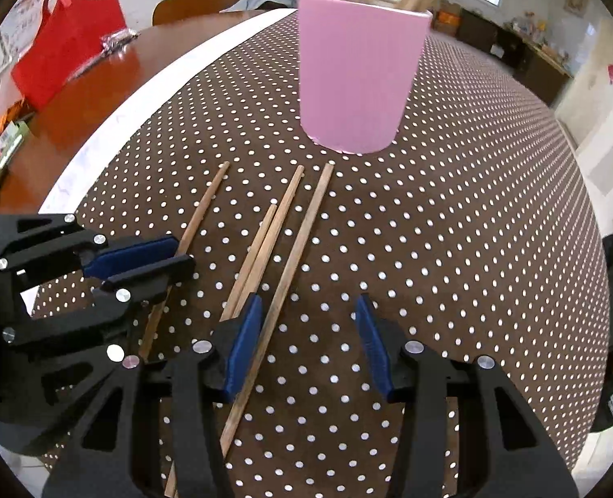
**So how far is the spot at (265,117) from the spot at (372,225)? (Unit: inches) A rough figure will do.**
Around 5 in, point to point.

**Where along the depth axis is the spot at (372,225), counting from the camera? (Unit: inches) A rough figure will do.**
Looks like 6 in.

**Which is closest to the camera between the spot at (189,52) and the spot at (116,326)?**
That's the spot at (116,326).

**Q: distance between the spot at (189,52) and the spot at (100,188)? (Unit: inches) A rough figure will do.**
Looks like 10 in.

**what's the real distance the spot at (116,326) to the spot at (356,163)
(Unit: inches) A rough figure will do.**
Roughly 7 in.

